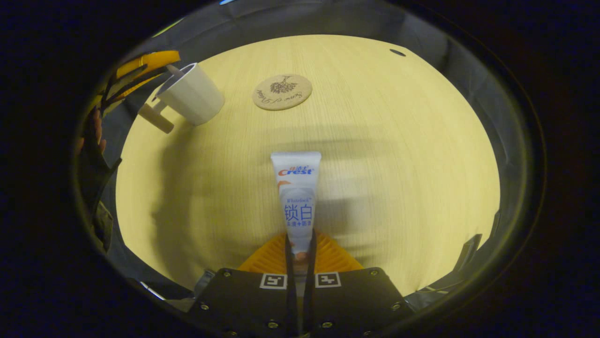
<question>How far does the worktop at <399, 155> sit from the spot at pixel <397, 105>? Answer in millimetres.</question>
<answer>In the real scene, the spot at pixel <397, 105> and the worktop at <399, 155> are separated by 102 millimetres, point to point.</answer>
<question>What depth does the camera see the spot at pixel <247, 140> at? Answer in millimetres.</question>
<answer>Relative to the camera, the spot at pixel <247, 140> sits at a depth of 186 millimetres.</answer>
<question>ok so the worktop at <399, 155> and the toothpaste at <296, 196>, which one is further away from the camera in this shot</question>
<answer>Looking at the worktop at <399, 155> and the toothpaste at <296, 196>, the one further back is the worktop.</answer>
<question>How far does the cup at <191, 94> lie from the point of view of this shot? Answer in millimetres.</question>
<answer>The camera depth at the cup at <191, 94> is 143 millimetres.</answer>
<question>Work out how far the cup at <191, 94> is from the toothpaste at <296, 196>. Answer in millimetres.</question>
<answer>The toothpaste at <296, 196> lies at a distance from the cup at <191, 94> of about 213 millimetres.</answer>
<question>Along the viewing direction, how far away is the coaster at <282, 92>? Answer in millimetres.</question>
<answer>Along the camera's viewing axis, the coaster at <282, 92> is 196 millimetres out.</answer>
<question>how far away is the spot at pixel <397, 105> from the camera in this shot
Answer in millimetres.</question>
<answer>Along the camera's viewing axis, the spot at pixel <397, 105> is 179 millimetres out.</answer>
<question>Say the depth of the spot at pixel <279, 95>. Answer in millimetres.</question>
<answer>Measured from the camera, the spot at pixel <279, 95> is 195 millimetres away.</answer>
